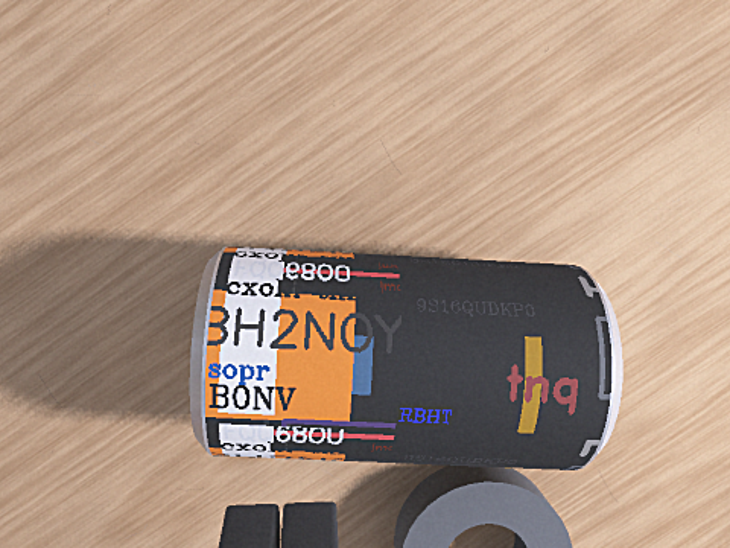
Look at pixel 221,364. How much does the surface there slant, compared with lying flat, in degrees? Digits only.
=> 7
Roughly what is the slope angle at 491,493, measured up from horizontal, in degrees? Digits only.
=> 0
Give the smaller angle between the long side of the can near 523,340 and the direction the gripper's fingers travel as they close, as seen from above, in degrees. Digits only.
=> 5
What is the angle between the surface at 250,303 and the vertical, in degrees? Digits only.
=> 53
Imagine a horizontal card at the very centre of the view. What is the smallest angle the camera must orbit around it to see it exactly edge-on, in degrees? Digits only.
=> 82
